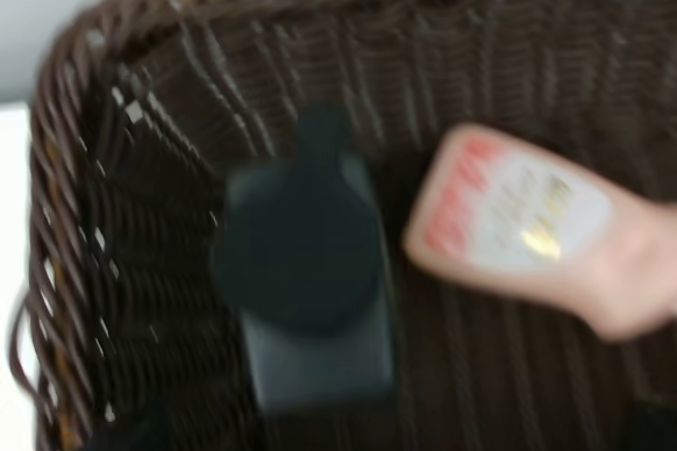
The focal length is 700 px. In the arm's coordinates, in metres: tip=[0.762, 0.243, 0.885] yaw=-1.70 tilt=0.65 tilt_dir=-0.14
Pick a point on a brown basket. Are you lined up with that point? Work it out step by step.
Brown basket: at (177, 83)
Going straight down, the gripper lands at: (386, 423)
Error right in the picture ≈ -0.060 m
Error up in the picture ≈ 0.096 m
Picture right, in the arm's axes = (cos(yaw), sin(yaw)) = (cos(-1.70), sin(-1.70)) = (-0.129, -0.992)
Picture up, in the arm's axes = (-sin(yaw), cos(yaw)) = (0.992, -0.129)
Move = error right × picture right + error up × picture up = -0.060 × (-0.129, -0.992) + 0.096 × (0.992, -0.129) = (0.103, 0.047) m
New position = tip + move = (0.762, 0.243) + (0.103, 0.047) = (0.865, 0.290) m
Length of the move = √(0.103² + 0.047²) = 0.113 m
Lined up (within 0.02 m)? 0.113 ≥ 0.02, so no
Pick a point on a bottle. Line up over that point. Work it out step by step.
Bottle: at (513, 221)
Going straight down, the gripper lands at: (386, 423)
Error right in the picture ≈ 0.037 m
Error up in the picture ≈ 0.057 m
Picture right, in the arm's axes = (cos(yaw), sin(yaw)) = (cos(-1.70), sin(-1.70)) = (-0.129, -0.992)
Picture up, in the arm's axes = (-sin(yaw), cos(yaw)) = (0.992, -0.129)
Move = error right × picture right + error up × picture up = 0.037 × (-0.129, -0.992) + 0.057 × (0.992, -0.129) = (0.052, -0.044) m
New position = tip + move = (0.762, 0.243) + (0.052, -0.044) = (0.814, 0.199) m
Length of the move = √(0.052² + (-0.044)²) = 0.068 m
Lined up before the move (within 0.02 m)? 0.068 ≥ 0.02, so no
